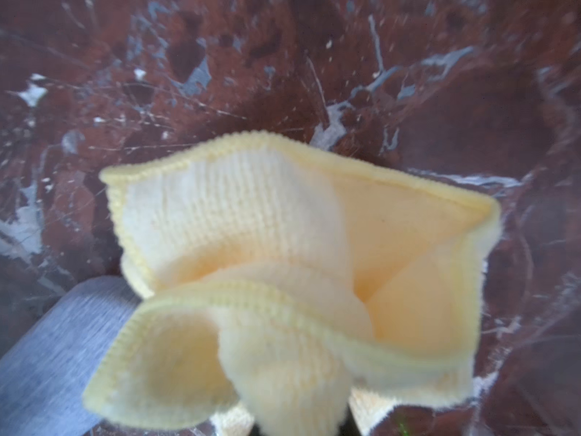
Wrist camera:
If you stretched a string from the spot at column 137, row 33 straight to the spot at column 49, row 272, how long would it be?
14 centimeters.
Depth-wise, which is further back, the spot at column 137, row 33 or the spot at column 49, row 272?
The spot at column 49, row 272.
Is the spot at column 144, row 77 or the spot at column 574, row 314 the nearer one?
The spot at column 144, row 77.
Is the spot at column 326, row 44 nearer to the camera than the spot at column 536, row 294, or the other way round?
The spot at column 326, row 44.
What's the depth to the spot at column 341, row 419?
6 centimeters.
